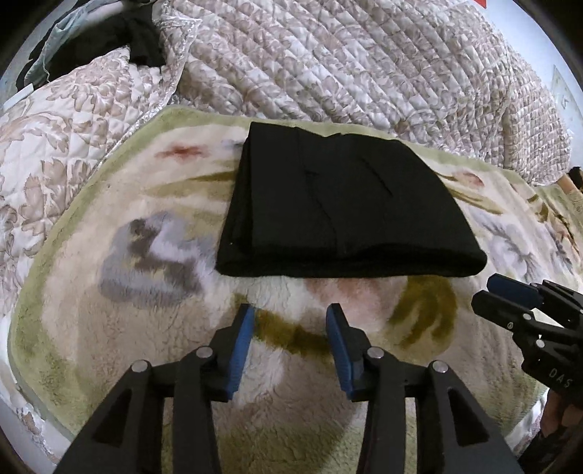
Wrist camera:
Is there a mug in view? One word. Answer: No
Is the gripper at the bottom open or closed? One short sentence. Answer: The gripper is open.
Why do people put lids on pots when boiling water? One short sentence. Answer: A lid traps heat so the water boils faster.
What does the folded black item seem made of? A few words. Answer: Soft black fabric
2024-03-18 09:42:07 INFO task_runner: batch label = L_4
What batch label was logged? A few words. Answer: L_4
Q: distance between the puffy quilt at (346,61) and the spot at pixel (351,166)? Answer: 0.315m
